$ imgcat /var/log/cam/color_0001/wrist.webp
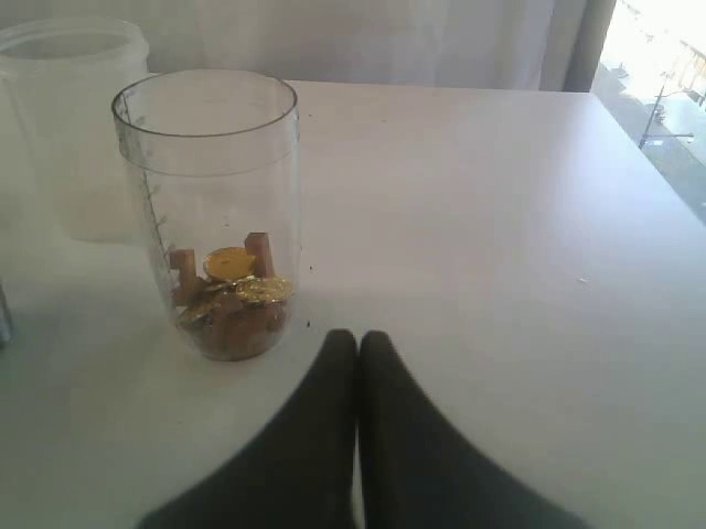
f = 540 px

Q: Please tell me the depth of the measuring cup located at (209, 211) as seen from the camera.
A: Looking through the camera, the measuring cup located at (209, 211) is about 26.1 cm away.
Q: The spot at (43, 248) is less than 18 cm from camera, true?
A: Nope.
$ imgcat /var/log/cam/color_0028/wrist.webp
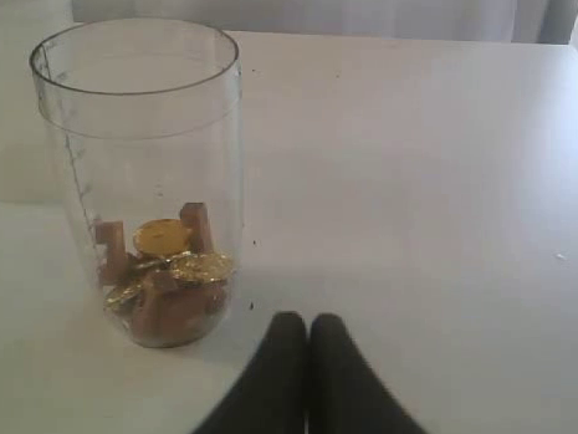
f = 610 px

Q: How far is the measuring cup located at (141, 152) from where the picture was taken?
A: From the lens, the measuring cup located at (141, 152) is about 25.4 cm away.
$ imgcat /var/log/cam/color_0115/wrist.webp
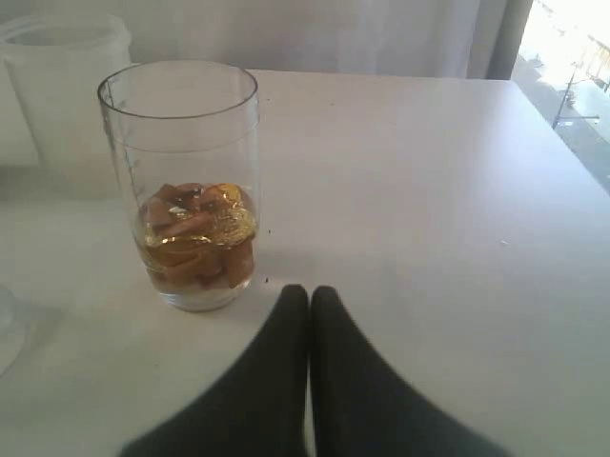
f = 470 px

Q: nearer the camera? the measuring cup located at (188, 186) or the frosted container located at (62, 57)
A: Of the frosted container located at (62, 57) and the measuring cup located at (188, 186), the one nearer the lens is the measuring cup.
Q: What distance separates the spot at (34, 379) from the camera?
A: The spot at (34, 379) appears at a camera distance of 28.9 cm.
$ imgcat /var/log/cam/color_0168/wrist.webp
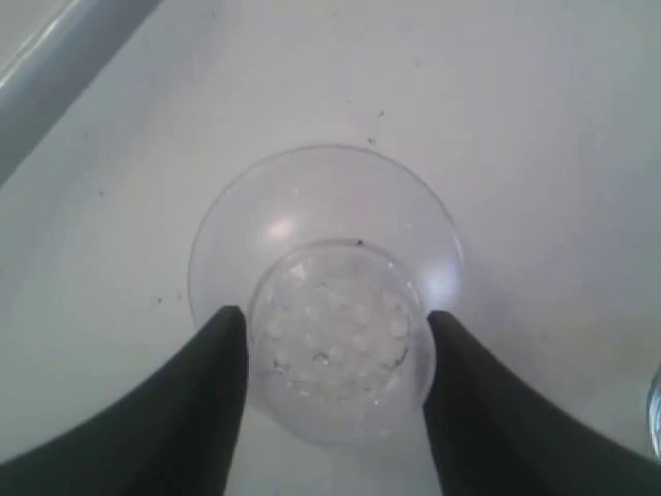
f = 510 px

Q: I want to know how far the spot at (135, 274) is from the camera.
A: The spot at (135, 274) lies at roughly 16.9 cm from the camera.
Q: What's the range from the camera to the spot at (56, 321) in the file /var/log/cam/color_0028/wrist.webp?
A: The camera sees the spot at (56, 321) in the file /var/log/cam/color_0028/wrist.webp at a depth of 35.3 cm.
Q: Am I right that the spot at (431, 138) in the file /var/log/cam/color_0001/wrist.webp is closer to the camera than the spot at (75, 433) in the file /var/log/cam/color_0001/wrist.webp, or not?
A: Nope.
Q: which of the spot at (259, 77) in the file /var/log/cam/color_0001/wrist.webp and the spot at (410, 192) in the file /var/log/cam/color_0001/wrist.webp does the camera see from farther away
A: For the spot at (259, 77) in the file /var/log/cam/color_0001/wrist.webp versus the spot at (410, 192) in the file /var/log/cam/color_0001/wrist.webp, the deeper object is the spot at (410, 192) in the file /var/log/cam/color_0001/wrist.webp.
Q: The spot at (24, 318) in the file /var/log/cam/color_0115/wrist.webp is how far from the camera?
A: Seen from the camera, the spot at (24, 318) in the file /var/log/cam/color_0115/wrist.webp lies at a depth of 32.7 cm.
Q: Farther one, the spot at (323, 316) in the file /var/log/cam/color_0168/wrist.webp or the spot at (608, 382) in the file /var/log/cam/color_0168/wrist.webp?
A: Between the spot at (323, 316) in the file /var/log/cam/color_0168/wrist.webp and the spot at (608, 382) in the file /var/log/cam/color_0168/wrist.webp, the object deeper in the scene is the spot at (608, 382) in the file /var/log/cam/color_0168/wrist.webp.
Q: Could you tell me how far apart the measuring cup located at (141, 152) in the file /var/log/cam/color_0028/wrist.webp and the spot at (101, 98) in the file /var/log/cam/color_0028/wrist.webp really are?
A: Straight-line distance, the measuring cup located at (141, 152) in the file /var/log/cam/color_0028/wrist.webp to the spot at (101, 98) in the file /var/log/cam/color_0028/wrist.webp: 2.8 cm.
